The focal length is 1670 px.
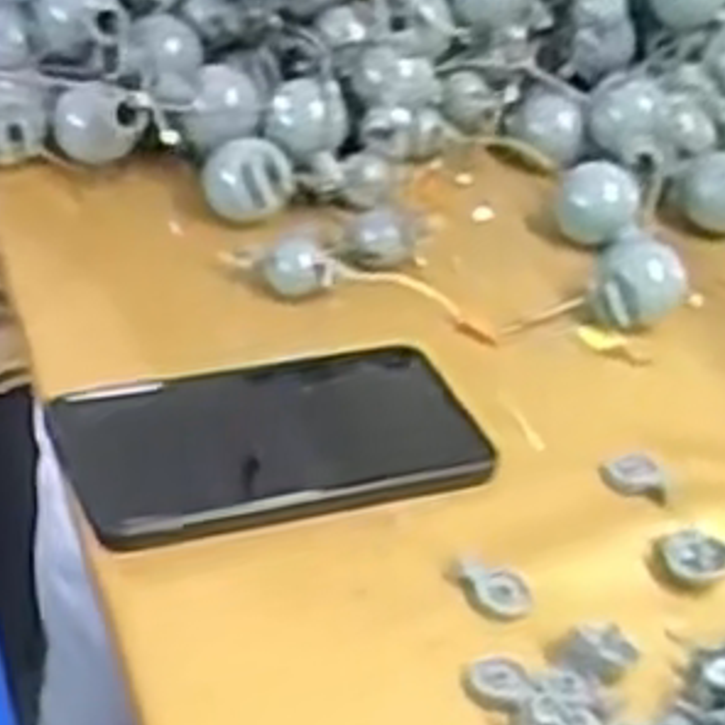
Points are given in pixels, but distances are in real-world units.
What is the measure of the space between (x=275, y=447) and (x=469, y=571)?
0.294 ft

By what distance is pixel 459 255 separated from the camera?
28.22 inches

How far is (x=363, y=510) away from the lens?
0.596m

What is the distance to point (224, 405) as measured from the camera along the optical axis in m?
0.624

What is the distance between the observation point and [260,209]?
729mm

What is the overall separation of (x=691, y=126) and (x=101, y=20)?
0.890ft

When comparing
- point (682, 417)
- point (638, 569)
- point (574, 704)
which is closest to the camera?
point (574, 704)

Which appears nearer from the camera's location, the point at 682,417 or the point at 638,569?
the point at 638,569

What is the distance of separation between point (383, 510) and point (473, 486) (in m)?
0.038

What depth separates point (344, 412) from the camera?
2.059ft

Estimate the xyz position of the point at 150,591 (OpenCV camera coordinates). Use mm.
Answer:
(-70, 76, 547)

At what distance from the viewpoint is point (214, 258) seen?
70.1cm

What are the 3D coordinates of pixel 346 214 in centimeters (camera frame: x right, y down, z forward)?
(-0.7, -6.4, 73.4)

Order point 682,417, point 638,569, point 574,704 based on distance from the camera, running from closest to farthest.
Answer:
point 574,704 → point 638,569 → point 682,417

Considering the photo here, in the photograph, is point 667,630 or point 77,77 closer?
point 667,630

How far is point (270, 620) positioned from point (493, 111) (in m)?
0.325

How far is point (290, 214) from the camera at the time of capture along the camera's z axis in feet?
2.392

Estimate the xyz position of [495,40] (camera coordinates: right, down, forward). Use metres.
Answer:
(0.061, -0.147, 0.780)

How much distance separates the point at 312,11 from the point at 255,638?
0.322 meters

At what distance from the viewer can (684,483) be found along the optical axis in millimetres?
635

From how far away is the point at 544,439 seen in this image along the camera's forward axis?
0.644m

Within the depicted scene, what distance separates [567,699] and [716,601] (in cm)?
8.2
